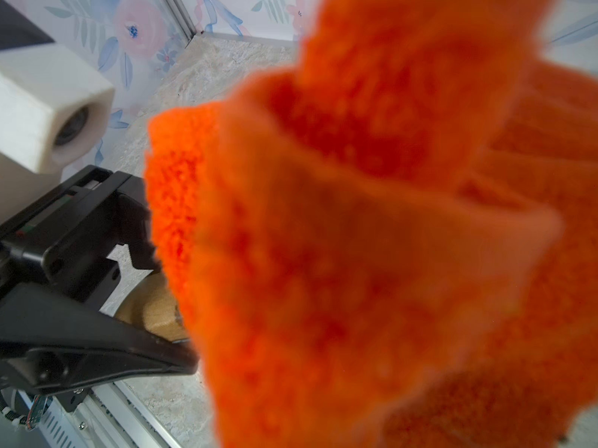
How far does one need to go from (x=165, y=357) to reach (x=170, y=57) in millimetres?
879

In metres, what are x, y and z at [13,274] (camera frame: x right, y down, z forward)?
(-0.129, 0.022, 0.107)

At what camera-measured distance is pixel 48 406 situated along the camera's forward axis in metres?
0.39

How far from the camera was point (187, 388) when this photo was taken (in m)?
0.37

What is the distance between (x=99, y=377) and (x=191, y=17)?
2.915 ft

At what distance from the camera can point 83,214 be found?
5.19 inches

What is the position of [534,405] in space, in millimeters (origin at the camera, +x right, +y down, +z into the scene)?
(57, 41, 64)

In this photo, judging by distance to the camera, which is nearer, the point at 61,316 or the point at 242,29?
the point at 61,316

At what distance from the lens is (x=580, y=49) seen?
41.0 centimetres

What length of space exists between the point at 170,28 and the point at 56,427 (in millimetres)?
905

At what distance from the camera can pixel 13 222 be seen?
11.1 cm

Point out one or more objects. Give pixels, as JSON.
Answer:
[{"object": "cloth", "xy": [372, 252]}]

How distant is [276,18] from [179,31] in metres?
0.35

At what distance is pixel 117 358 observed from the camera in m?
0.11

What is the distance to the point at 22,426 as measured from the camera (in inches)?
15.37

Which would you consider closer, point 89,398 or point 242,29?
point 89,398

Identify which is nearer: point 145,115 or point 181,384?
point 181,384

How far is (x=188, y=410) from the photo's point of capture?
35.6 cm
